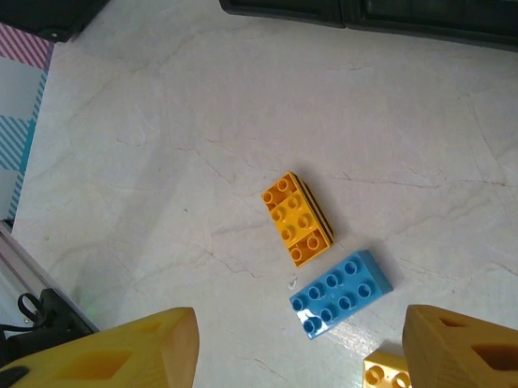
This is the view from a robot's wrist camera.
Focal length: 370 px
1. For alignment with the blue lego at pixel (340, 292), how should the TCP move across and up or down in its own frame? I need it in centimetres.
Right by 2.8 centimetres, down by 9.4 centimetres
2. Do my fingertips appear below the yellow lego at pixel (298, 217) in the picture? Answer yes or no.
Yes
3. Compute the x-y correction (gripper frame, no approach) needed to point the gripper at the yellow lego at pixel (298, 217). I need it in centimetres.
Right by 0.1 centimetres, down by 5.9 centimetres
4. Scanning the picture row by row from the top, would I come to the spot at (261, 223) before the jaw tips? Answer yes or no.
Yes
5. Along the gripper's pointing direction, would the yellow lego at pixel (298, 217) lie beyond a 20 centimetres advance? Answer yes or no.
No
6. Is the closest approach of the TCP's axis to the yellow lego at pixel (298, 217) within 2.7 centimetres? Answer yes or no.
No
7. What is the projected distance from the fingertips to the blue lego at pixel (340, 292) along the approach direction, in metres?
~0.117 metres
